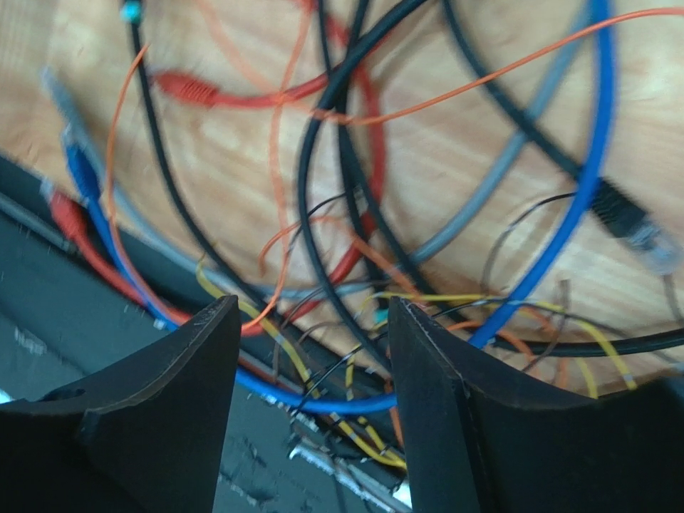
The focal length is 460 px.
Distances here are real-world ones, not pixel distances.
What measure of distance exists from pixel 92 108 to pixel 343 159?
160 mm

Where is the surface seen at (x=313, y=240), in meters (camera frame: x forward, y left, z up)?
(0.208, 0.013, 0.007)

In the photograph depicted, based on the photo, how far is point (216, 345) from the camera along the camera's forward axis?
4.50 inches

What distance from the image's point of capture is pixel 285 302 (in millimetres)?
234

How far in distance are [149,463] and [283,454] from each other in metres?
0.20

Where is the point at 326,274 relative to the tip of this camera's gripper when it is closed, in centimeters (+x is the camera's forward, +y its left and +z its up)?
(5.7, -0.3, 0.8)

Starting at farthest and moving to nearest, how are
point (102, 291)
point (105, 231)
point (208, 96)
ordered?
point (102, 291), point (105, 231), point (208, 96)

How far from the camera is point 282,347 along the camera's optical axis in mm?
240

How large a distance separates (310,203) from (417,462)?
0.14 m

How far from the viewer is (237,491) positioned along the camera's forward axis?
263 mm

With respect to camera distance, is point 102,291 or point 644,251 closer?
point 644,251

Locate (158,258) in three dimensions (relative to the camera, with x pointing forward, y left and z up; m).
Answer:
(0.260, 0.107, -0.001)

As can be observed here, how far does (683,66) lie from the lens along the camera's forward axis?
17.7 cm

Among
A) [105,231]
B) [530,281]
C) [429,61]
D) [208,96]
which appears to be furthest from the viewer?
[105,231]

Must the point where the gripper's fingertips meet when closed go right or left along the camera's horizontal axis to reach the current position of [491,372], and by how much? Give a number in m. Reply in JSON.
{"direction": "right", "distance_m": 0.037}

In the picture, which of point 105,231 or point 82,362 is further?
point 82,362

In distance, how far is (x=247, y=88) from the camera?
0.740 feet

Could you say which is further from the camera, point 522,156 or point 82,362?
point 82,362

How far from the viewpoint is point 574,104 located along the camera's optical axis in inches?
7.40

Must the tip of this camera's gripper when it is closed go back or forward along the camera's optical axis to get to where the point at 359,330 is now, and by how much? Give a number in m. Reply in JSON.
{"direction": "forward", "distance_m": 0.056}

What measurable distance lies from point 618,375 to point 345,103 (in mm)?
163

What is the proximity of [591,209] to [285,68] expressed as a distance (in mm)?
147

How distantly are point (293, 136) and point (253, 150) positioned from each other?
0.02 metres

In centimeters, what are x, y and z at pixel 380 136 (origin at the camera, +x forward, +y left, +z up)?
(20.8, -1.7, 5.4)

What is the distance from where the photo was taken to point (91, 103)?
0.835ft

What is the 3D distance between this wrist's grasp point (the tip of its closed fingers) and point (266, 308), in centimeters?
7.6

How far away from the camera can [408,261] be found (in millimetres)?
197
